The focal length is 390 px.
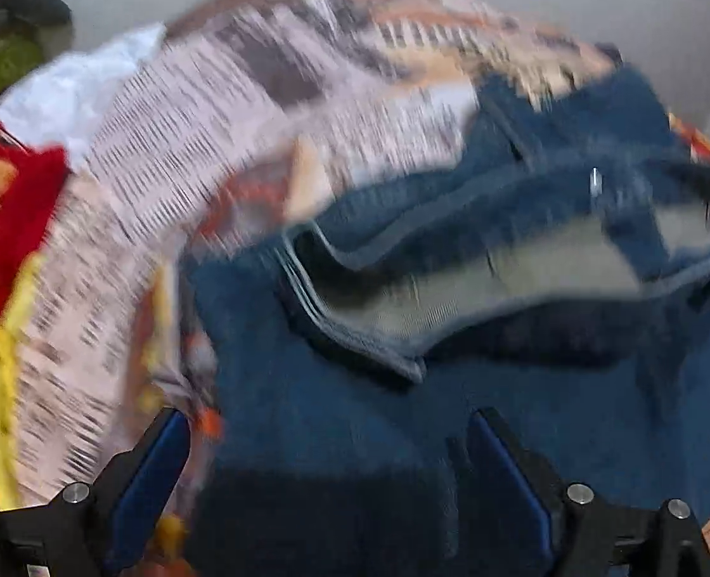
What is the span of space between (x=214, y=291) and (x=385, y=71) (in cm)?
29.3

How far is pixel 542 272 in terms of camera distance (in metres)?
0.18

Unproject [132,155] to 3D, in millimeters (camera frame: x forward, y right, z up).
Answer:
(275, -183, 115)

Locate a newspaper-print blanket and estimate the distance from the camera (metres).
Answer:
(200, 154), 0.290 metres

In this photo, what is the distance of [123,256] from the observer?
0.23m

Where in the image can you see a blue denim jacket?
[548, 402]

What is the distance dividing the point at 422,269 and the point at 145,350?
0.15 meters

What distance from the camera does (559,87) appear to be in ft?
0.94

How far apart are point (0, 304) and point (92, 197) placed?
13.0 cm

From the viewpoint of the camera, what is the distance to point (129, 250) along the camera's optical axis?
0.23 meters

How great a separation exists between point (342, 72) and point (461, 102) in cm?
14.3

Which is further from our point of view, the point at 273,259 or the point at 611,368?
the point at 273,259

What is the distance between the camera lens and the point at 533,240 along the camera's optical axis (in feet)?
0.62

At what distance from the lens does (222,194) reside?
228 millimetres

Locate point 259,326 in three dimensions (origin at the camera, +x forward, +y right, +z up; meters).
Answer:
(0.183, -0.046, -0.018)

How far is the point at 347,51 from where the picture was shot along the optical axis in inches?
14.60

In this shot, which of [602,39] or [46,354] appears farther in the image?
[602,39]

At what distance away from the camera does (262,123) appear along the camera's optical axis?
0.31 m

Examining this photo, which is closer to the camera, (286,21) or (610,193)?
(610,193)
